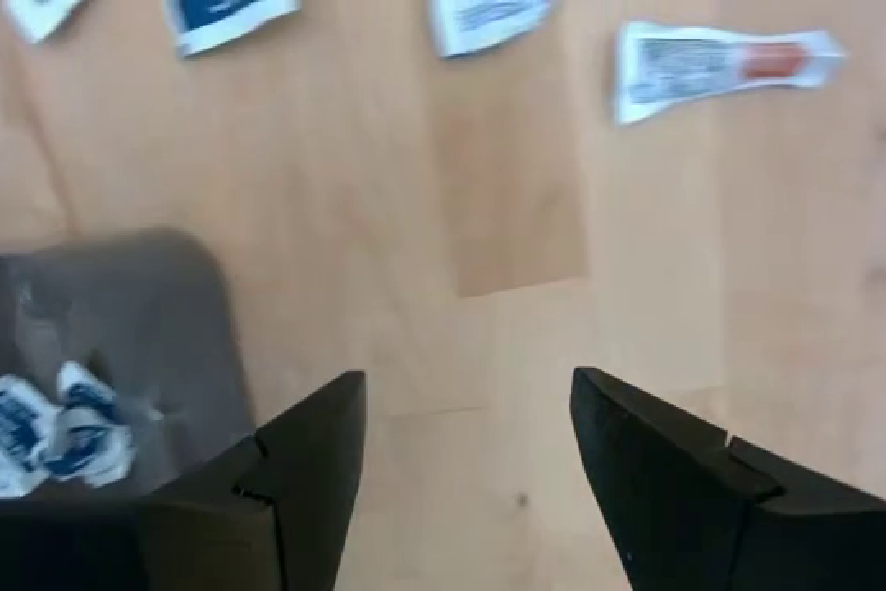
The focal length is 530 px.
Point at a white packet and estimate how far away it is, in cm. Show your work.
Pixel: (685, 64)
Opposite edges: (617, 75), (828, 34)
Size in the image = sqrt((828 - 617)^2 + (75 - 34)^2) = 215 px
True size ≈ 6.4 cm
Depth = focal length * true size / size in the image = 530 * 6.4 / 215 = 15.8 cm
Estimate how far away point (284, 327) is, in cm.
20.7
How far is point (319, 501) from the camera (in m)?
0.073
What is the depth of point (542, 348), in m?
0.201
